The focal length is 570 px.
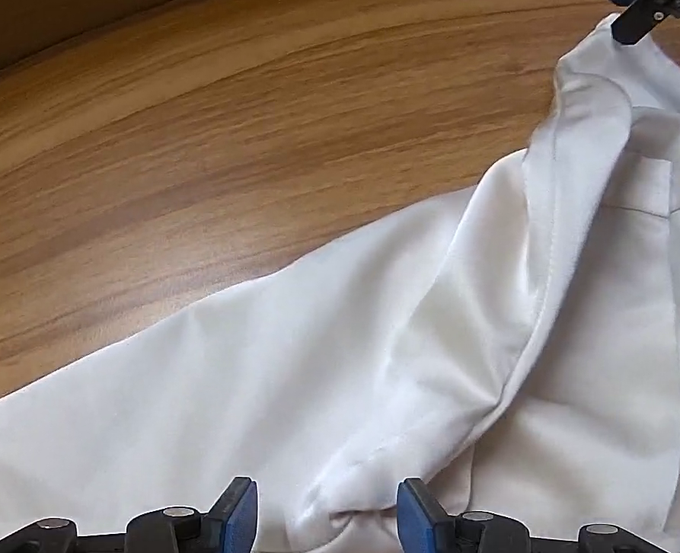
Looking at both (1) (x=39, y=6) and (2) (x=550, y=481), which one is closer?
(2) (x=550, y=481)

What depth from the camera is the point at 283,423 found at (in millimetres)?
183

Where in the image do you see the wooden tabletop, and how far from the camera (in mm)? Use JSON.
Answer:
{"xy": [106, 142], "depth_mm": 265}

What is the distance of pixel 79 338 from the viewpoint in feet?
0.695

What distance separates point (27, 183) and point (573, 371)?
0.259 metres

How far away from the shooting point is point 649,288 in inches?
7.22

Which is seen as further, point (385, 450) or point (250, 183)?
point (250, 183)

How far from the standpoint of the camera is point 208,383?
194mm

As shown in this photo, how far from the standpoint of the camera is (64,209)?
0.245 meters

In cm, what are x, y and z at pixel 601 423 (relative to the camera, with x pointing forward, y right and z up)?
(15.7, 8.0, -4.3)

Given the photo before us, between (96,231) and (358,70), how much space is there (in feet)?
0.495

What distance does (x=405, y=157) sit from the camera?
251 millimetres

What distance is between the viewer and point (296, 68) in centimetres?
28.4

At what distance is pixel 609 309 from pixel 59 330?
0.210 m

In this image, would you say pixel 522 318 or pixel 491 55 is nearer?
pixel 522 318

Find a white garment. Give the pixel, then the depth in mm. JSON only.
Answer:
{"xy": [199, 371], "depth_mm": 198}

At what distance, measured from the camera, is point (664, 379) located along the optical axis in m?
0.164

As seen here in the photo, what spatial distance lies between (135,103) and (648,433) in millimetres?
274

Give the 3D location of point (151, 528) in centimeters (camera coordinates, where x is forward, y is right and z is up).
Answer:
(8.7, -3.2, -4.2)
